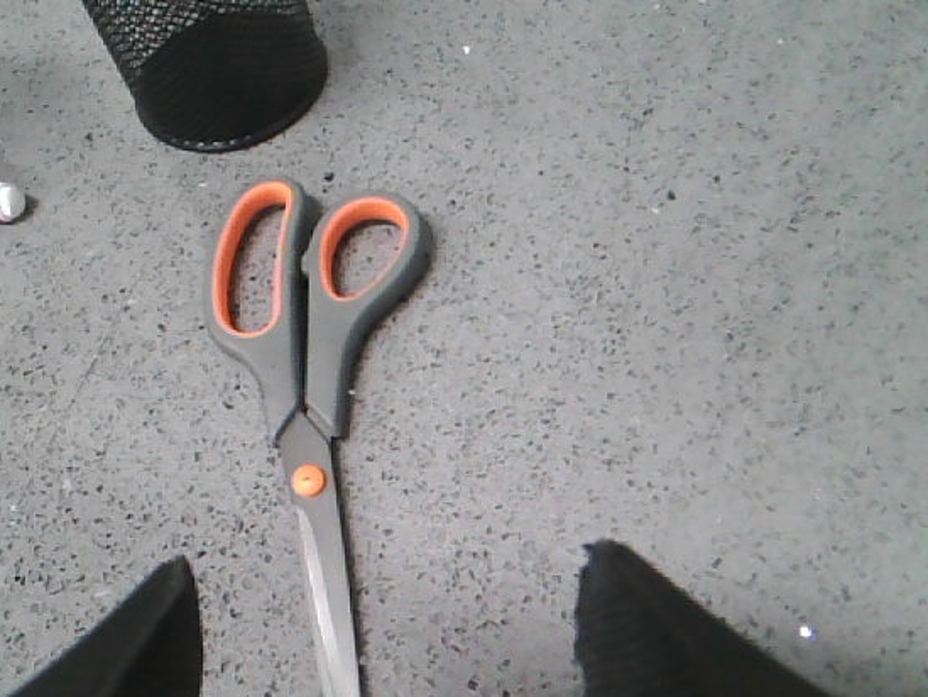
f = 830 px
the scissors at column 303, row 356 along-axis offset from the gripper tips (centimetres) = 16.0
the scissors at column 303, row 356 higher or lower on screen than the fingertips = higher
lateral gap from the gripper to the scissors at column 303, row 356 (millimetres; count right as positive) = -28
